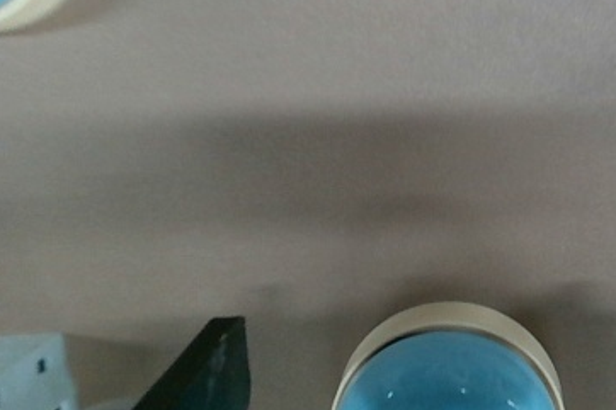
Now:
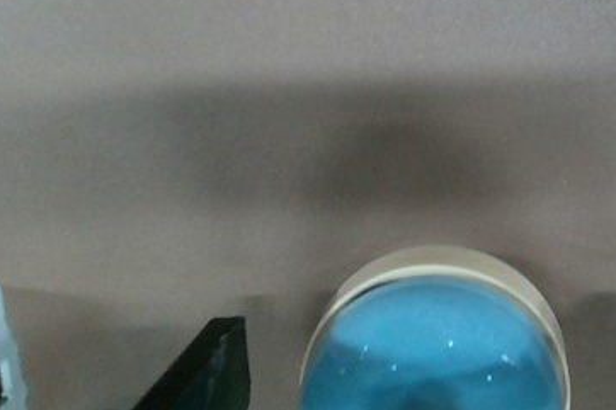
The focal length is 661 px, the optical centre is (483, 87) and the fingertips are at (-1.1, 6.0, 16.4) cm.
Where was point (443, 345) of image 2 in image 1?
[458, 393]
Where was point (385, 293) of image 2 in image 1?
[408, 347]
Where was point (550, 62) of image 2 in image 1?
[553, 141]
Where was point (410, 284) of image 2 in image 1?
[430, 340]
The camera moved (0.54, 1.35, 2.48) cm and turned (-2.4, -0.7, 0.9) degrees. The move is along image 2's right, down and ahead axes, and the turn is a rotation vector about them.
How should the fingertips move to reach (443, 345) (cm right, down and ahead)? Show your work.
Same point in image 1: (458, 393)
Lens distortion: small
Corrected for the turn = (458, 393) rotated by (2.4, 0.7, -0.9) degrees = (471, 360)
Shift in x = 471 - 443 = 28 px
Pixels from centre = 471 - 483 = -12 px
Depth = (focal length * move right - pixels from centre * move ahead) / shift = (661 * 0.54 - (-12) * 2.48) / 28 = (356.94 - (-29.76)) / 28 = 386.7 / 28 = 13.8 cm
Right of the camera = (x - centre x) * depth / focal length = (443 - 483) * 13.8 / 661 = -0.8 cm
Down from the camera = (y - centre y) * depth / focal length = (345 - 87) * 13.8 / 661 = 5.4 cm
Offset = (right, down, depth) - fingertips = (-0.8, 5.4, 13.8) - (-1.1, 6.0, 16.4) = (0.3, -0.6, -2.6) cm
Is that point where the fingertips would close? yes
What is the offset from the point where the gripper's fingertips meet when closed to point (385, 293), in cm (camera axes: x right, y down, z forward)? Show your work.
Same point in image 1: (408, 347)
Lens distortion: small
Corrected for the turn = (408, 347) rotated by (2.4, 0.7, -0.9) degrees = (421, 316)
Shift in x = 421 - 385 = 36 px
Pixels from centre = 421 - 483 = -62 px
Depth = (focal length * move right - pixels from centre * move ahead) / shift = (661 * 0.54 - (-62) * 2.48) / 36 = (356.94 - (-153.76)) / 36 = 510.7 / 36 = 14.2 cm
Right of the camera = (x - centre x) * depth / focal length = (385 - 483) * 14.2 / 661 = -2.1 cm
Down from the camera = (y - centre y) * depth / focal length = (293 - 87) * 14.2 / 661 = 4.4 cm
Offset = (right, down, depth) - fingertips = (-2.1, 4.4, 14.2) - (-1.1, 6.0, 16.4) = (-1.0, -1.6, -2.2) cm
Is that point where the fingertips would close? maybe
